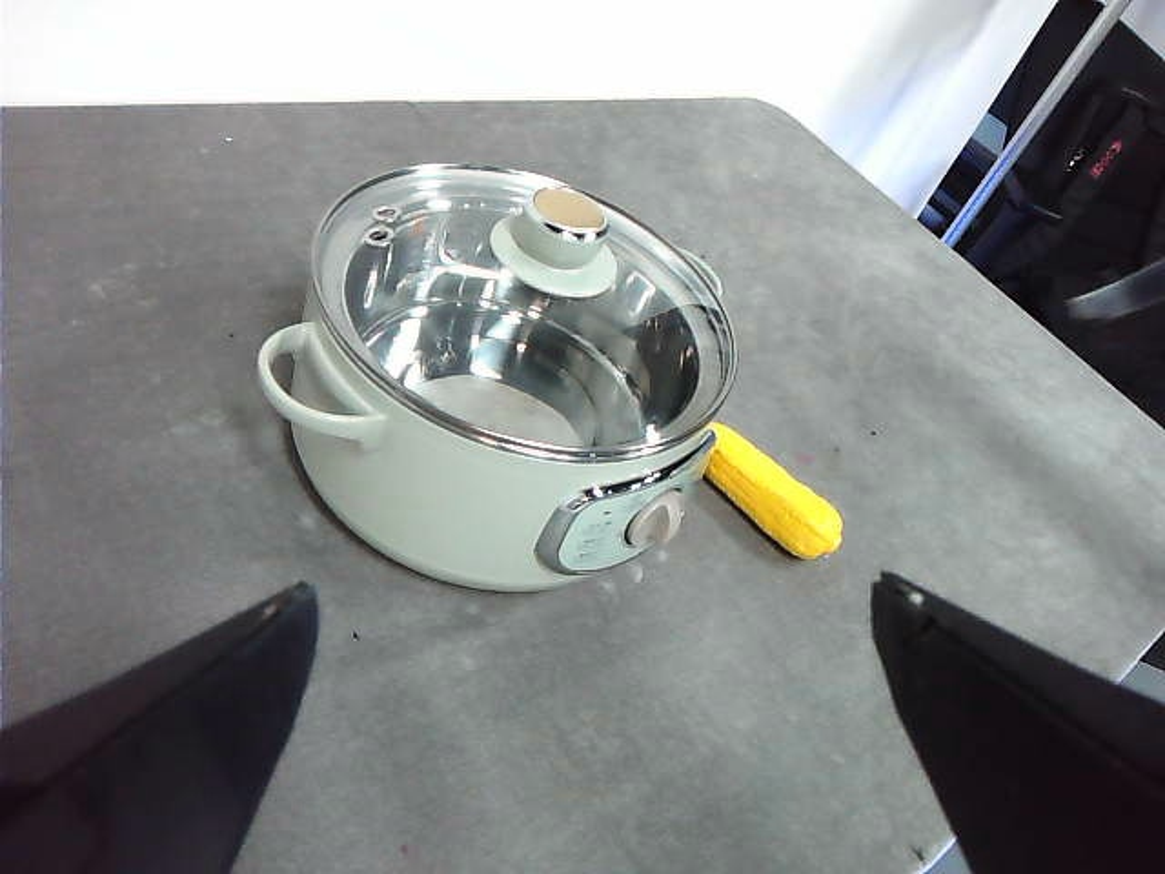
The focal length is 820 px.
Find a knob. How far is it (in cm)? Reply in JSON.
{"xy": [652, 527], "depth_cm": 43.8}
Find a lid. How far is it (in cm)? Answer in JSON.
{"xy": [499, 299], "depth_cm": 53.7}
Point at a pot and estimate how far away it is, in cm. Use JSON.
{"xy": [516, 363], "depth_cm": 57.4}
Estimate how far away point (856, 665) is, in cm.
53.1
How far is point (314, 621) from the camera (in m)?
0.131
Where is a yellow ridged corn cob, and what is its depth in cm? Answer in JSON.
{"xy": [783, 505], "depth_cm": 55.8}
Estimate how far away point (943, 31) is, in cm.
130.0
